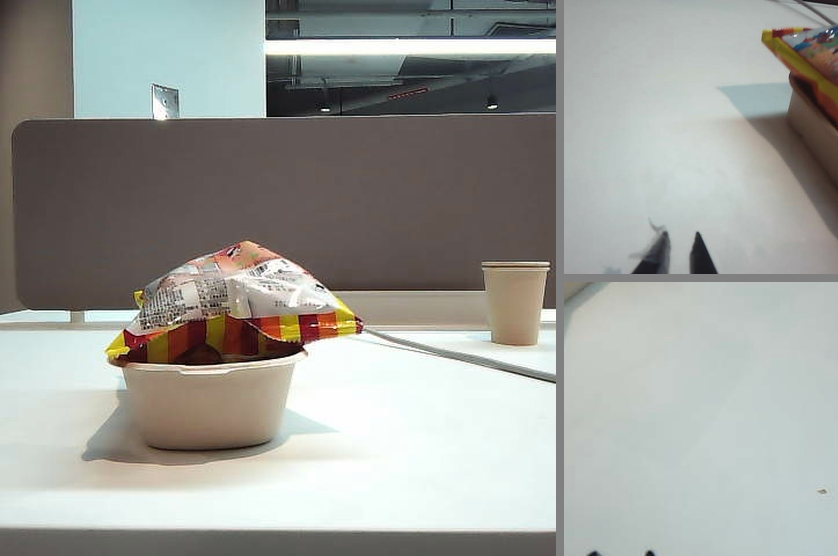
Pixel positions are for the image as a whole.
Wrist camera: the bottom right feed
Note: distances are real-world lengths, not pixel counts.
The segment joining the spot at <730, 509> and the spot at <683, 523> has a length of 2.0 centimeters.
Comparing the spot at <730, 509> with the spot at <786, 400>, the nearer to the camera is the spot at <730, 509>.
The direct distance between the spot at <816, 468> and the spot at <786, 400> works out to 4.0 centimeters.
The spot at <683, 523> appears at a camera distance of 20.5 centimeters.
